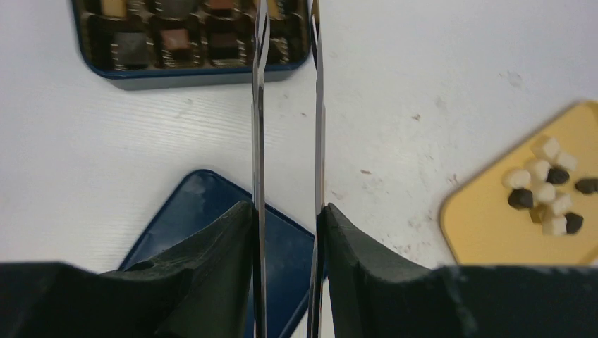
Input: Quick check: fingertips to the yellow tray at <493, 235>, along the approach axis, how far?
Output: Around 4.5 inches forward.
Input: From the wrist camera, does the cream cube at <544, 148> show up left or right of the gripper?
Output: right
Input: Is the target, the yellow tray, left or right of where the fingers are?
Output: Right.
